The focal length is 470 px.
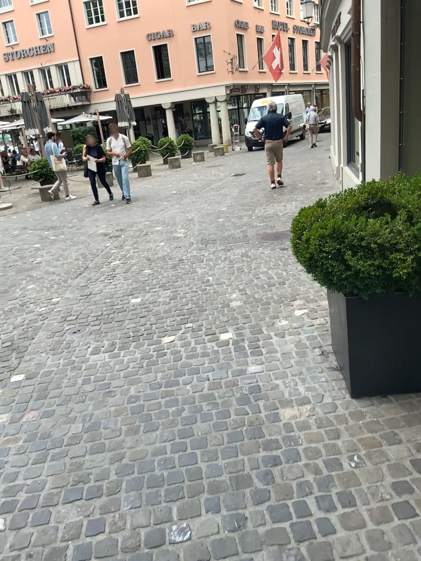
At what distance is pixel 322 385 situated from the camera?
2783 mm

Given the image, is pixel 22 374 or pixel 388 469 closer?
pixel 388 469

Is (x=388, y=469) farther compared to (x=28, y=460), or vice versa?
(x=28, y=460)

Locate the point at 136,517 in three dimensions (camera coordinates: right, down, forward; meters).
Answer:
(-0.31, 1.04, 1.99)

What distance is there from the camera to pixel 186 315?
4125mm

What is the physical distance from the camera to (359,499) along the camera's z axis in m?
1.92

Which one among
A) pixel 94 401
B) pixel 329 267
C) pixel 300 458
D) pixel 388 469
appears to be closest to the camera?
pixel 388 469

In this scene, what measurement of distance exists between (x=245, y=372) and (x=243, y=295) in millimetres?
1395

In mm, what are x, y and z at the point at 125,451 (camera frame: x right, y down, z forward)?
(-438, 919, 2426)

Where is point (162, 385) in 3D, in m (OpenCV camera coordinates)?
(-0.31, 0.72, 3.03)

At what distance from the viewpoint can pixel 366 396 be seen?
2.55 m

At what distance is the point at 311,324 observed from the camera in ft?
11.9

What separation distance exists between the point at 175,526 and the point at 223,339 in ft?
5.76

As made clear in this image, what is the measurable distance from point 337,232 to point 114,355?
2.01 metres

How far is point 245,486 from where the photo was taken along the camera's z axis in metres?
2.08

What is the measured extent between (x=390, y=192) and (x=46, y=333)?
10.2 feet

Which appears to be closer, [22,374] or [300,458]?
[300,458]

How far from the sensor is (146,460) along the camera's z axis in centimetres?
234

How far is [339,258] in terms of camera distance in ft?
7.72

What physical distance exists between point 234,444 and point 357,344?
32.5 inches

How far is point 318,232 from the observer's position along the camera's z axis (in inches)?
94.2

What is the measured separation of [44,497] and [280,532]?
111 centimetres

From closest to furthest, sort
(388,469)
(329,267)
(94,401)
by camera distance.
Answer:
(388,469), (329,267), (94,401)
